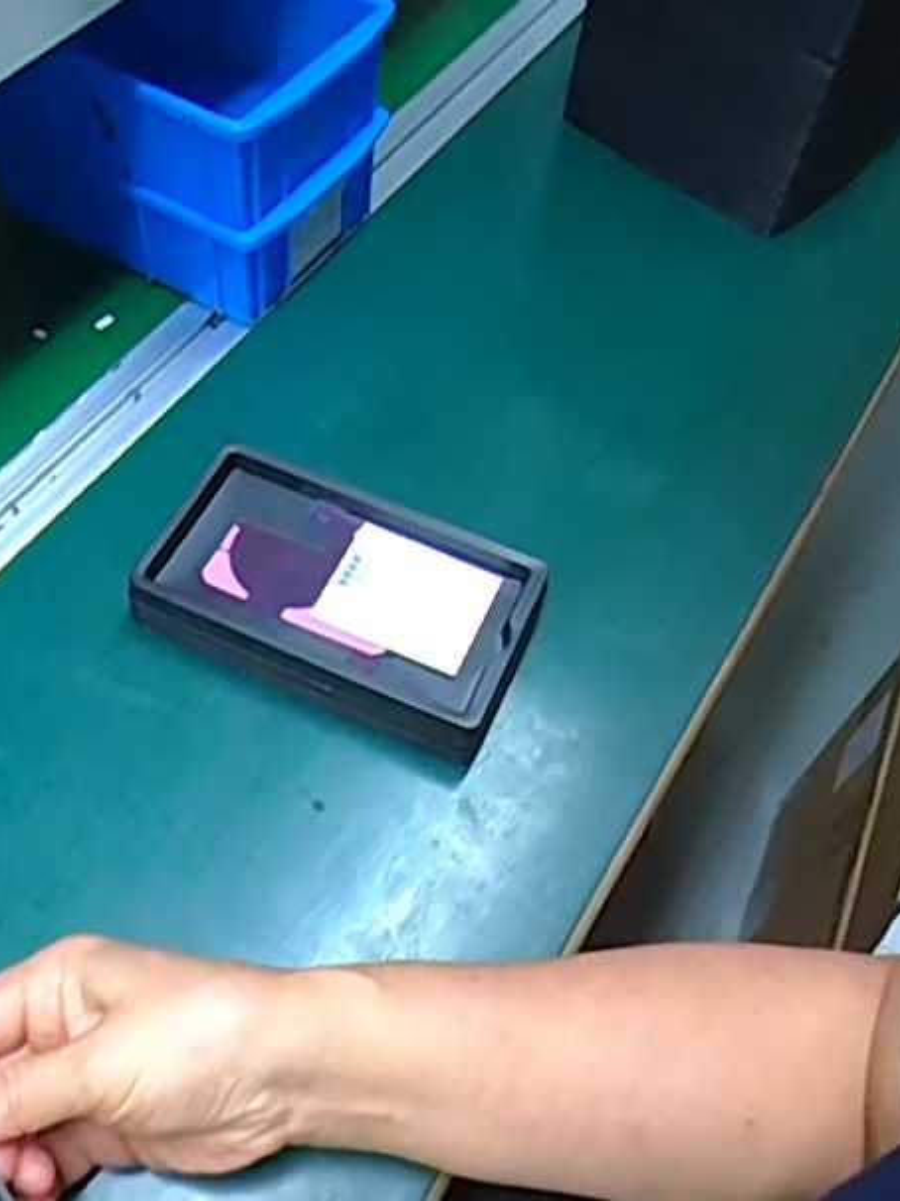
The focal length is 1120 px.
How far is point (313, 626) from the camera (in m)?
0.477
